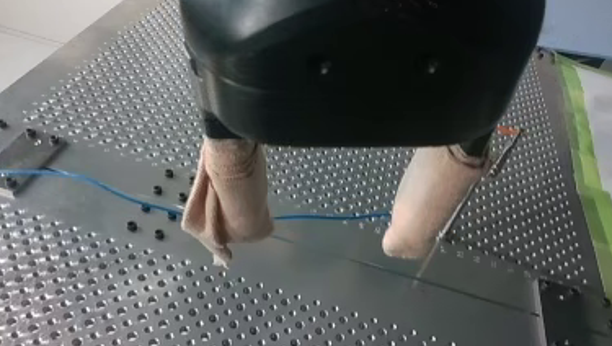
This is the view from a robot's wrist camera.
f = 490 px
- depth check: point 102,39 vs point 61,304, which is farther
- Point 102,39
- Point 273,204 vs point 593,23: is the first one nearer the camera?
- Yes
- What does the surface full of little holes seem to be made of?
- It seems to be made of grey metal.
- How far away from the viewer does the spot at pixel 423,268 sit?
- 22 inches
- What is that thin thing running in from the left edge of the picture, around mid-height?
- A blue cable or cord
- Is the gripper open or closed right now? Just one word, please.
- Open
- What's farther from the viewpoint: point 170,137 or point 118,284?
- Point 170,137
